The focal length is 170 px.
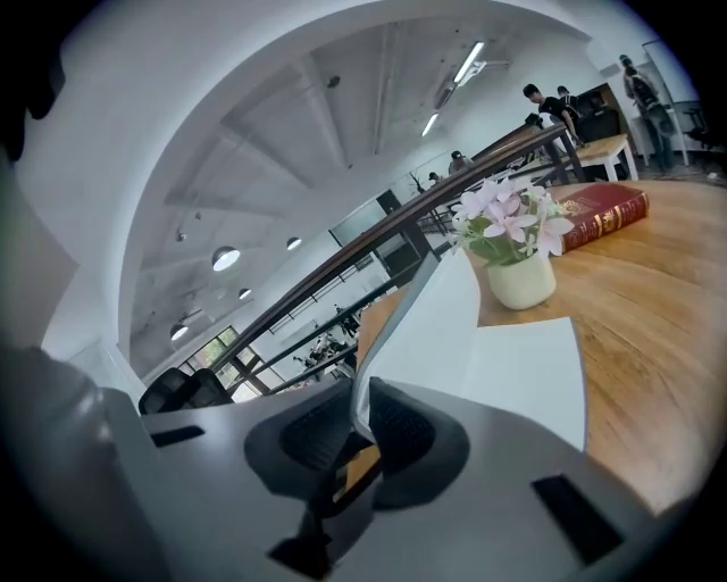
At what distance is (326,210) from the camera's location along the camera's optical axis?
5037mm

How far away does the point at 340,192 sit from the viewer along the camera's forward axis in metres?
4.822

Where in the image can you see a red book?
(602, 216)

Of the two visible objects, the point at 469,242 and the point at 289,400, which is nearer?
the point at 289,400

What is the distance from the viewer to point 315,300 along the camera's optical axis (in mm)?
6300

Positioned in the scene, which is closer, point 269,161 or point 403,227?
point 403,227

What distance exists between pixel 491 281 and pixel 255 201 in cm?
481.8

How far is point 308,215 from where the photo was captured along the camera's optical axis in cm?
501.5

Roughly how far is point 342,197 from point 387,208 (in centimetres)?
147.7

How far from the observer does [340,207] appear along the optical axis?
5.054 m

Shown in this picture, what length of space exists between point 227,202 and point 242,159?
3.540 feet

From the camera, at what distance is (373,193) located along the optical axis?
496.0 centimetres

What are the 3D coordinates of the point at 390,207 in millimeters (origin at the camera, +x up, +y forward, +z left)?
(2739, 5120, -893)

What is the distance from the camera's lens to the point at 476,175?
54.4cm

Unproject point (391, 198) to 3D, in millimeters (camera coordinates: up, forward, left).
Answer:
(3030, 5045, -930)

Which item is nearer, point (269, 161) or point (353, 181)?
point (269, 161)

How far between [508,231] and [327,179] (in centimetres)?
565.3

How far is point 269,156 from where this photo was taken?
2565mm
